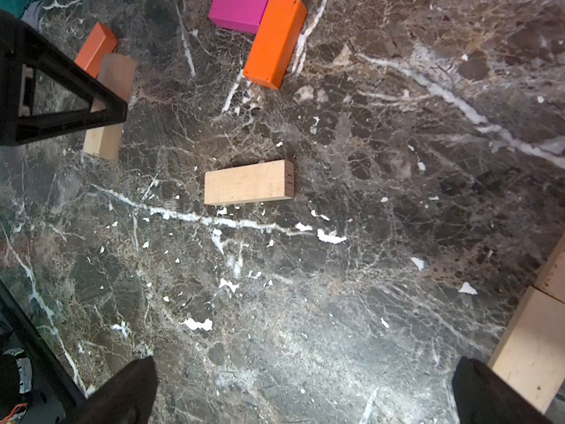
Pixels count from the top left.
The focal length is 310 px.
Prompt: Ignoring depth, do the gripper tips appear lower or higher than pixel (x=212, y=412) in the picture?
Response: higher

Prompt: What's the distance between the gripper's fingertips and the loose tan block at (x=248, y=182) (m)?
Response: 0.153

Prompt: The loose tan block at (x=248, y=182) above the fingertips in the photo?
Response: yes

